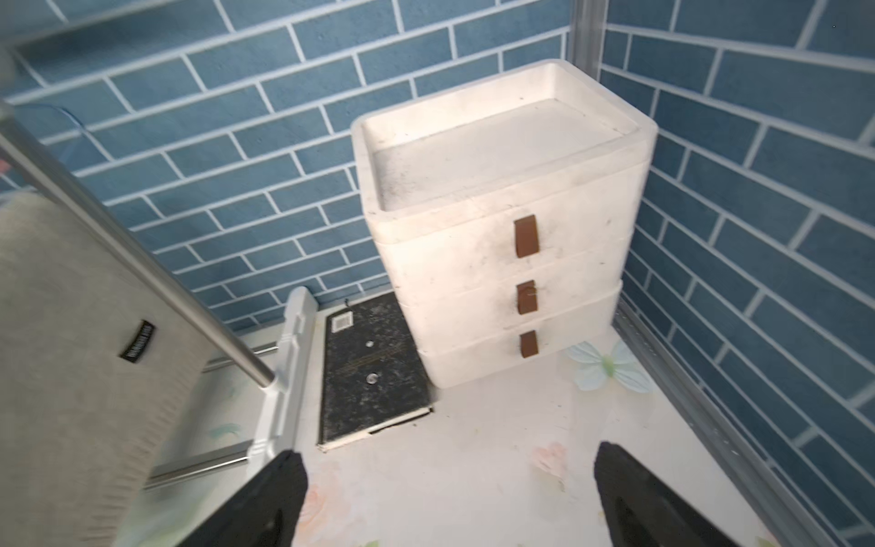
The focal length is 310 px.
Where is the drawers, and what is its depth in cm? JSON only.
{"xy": [449, 265], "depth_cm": 29.3}
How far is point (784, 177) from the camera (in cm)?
26.3
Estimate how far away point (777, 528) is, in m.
0.276
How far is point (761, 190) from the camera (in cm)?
28.1
